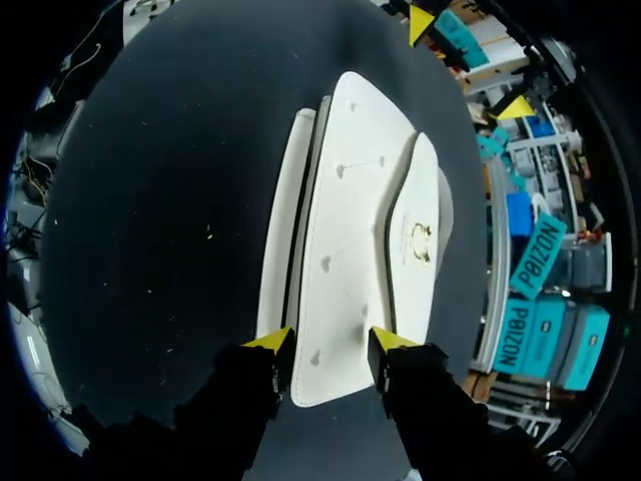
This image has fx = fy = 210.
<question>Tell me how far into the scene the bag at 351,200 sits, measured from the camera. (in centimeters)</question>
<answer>The bag at 351,200 sits about 11.1 cm away.</answer>
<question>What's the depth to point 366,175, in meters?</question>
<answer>0.116 m or so.</answer>
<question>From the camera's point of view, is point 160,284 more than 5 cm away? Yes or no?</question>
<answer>yes</answer>
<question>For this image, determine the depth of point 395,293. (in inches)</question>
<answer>Depth: 5.1 in.</answer>
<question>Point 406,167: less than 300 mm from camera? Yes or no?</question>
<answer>yes</answer>
